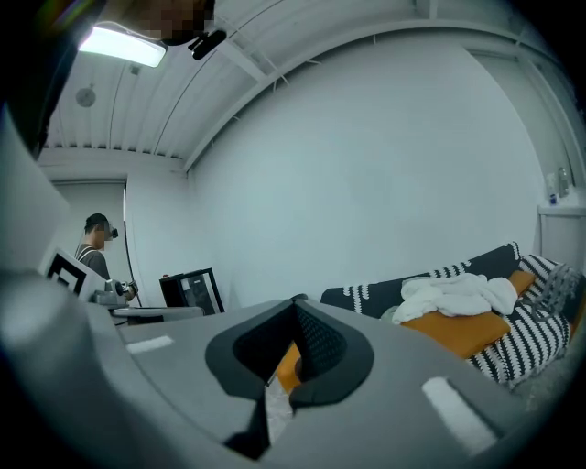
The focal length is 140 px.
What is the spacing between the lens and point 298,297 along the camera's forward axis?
1.030m

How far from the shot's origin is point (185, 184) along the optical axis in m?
1.810

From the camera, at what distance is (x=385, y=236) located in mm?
769

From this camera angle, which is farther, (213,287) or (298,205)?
(213,287)

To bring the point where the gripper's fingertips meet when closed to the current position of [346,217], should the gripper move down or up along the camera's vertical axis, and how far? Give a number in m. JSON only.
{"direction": "up", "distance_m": 0.167}

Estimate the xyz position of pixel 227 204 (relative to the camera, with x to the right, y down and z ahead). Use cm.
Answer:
(-77.6, -34.4, 146.7)

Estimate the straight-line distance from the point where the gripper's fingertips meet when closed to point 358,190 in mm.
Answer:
895

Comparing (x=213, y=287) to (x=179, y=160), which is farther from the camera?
(x=179, y=160)

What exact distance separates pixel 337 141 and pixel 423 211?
724 mm

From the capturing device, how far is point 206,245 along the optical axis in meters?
1.792

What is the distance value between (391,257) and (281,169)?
40.97 inches

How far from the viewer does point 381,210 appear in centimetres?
76.9

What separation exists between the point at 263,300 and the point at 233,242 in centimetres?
70.9

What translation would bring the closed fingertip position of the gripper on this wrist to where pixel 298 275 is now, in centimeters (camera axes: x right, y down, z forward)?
(3.3, 27.2, 98.2)

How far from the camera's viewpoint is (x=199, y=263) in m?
1.738

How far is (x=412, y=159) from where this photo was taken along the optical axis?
637 millimetres

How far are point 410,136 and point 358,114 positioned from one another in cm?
39.1

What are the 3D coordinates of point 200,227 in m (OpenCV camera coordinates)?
(-1.427, -0.110, 1.853)

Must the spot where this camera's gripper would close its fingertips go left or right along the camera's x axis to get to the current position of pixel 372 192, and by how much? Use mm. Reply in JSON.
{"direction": "right", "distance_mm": 485}

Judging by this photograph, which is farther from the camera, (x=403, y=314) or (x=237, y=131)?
(x=237, y=131)

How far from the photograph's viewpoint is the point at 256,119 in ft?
3.880

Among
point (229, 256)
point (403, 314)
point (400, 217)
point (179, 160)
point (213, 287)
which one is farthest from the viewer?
point (179, 160)

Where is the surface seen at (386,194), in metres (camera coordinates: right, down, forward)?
(0.557, -0.247, 0.744)

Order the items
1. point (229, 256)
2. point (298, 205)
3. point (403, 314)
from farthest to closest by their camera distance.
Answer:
1. point (229, 256)
2. point (298, 205)
3. point (403, 314)

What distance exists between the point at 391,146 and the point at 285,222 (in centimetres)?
93.0

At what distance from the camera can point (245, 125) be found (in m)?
1.262

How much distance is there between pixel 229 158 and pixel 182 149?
105.0 cm
